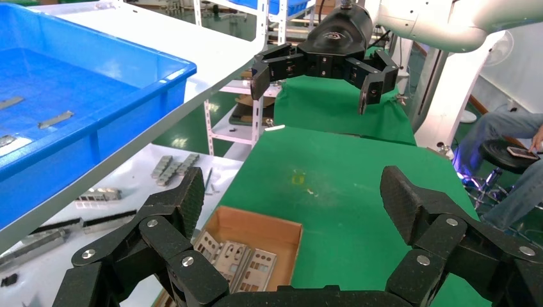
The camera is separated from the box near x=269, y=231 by 56.7 centimetres.
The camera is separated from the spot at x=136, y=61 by 42.9 centimetres.
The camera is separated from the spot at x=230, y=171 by 94.0 centimetres.
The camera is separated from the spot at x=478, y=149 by 177.4 centimetres.
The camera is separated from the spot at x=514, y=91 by 267.6 centimetres.
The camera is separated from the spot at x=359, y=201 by 68.1 centimetres.
